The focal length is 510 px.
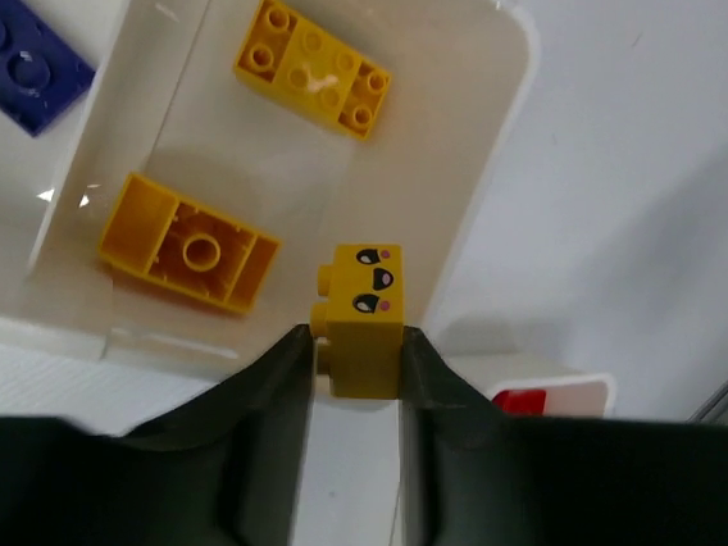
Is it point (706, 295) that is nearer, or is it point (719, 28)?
point (719, 28)

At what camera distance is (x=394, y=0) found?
0.622 feet

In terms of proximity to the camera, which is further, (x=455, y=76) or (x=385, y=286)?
(x=455, y=76)

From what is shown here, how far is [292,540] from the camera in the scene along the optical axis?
27.6cm

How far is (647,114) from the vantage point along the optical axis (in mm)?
327

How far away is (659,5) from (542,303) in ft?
0.650

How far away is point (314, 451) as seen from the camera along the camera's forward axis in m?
0.270

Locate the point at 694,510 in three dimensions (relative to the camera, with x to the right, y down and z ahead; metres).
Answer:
(0.020, 0.014, 0.030)

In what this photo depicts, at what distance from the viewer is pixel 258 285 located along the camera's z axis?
0.669ft

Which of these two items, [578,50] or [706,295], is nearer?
[578,50]

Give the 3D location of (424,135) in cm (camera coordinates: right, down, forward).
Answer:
(2.4, -5.5, 20.1)

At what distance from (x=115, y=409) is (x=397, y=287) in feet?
0.516

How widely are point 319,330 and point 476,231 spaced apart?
0.572 ft

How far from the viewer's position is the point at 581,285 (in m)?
0.333

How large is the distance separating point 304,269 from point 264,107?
0.076 meters

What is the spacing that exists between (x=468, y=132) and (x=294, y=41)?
0.259 feet

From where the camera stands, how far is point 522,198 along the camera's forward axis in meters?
0.295

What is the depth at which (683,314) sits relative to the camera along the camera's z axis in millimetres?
391

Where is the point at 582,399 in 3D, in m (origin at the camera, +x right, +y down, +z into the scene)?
(0.126, 0.073, 0.287)

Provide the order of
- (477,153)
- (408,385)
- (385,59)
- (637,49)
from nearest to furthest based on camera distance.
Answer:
(408,385)
(477,153)
(385,59)
(637,49)

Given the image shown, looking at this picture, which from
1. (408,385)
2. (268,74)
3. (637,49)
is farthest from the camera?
(637,49)

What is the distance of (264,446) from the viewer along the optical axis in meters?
0.097

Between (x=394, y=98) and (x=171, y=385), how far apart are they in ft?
0.539
